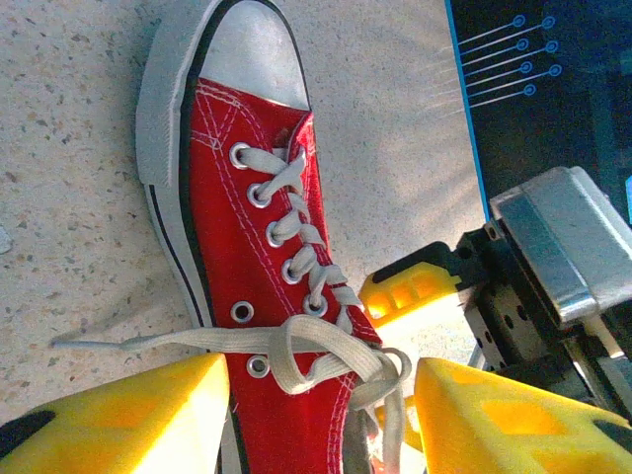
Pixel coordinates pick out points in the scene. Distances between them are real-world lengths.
Q: What's the spatial distance between point (300, 440) and point (168, 21)? Reply in plain English.
A: It comes to 16.1 centimetres.
Q: Which is farther from the spot the photo was taken from, point (358, 185) or point (477, 407)? Reply in plain English.
A: Point (358, 185) is more distant.
Q: Which is at a greater distance from the camera, point (402, 128) or point (168, 21)? Reply in plain English.
A: Point (402, 128) is deeper.
Q: Is point (180, 229) in excess of 7 centimetres from the lens?
A: yes
Q: how far away is point (402, 128) from point (180, 229)
Reply in plain English.
A: I'd say 30.2 centimetres.
